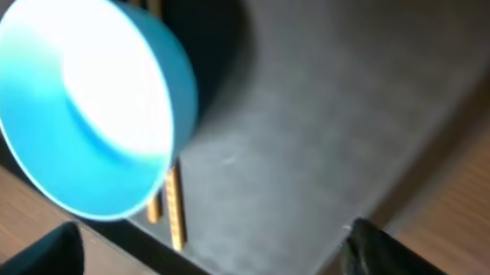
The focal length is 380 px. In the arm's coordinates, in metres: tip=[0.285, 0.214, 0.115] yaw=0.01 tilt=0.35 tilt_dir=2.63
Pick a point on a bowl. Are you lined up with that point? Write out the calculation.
Bowl: pixel (90, 98)
Spot straight below the gripper: (277, 122)
Gap right in the picture ≈ -0.117 m
Gap up in the picture ≈ 0.006 m
Picture right, in the arm's axes = (cos(yaw), sin(yaw)) = (cos(0.01), sin(0.01)) = (1.000, 0.010)
Picture up, in the arm's axes = (-sin(yaw), cos(yaw)) = (-0.010, 1.000)
Move = gap right × picture right + gap up × picture up = -0.117 × (1.000, 0.010) + 0.006 × (-0.010, 1.000) = (-0.117, 0.005) m
Goal = tip + move = (0.285, 0.214) + (-0.117, 0.005) = (0.168, 0.219) m
Length of the move = √((-0.117)² + 0.005²) = 0.117 m
Lined up (within 0.02 m)? 0.117 ≥ 0.02, so no
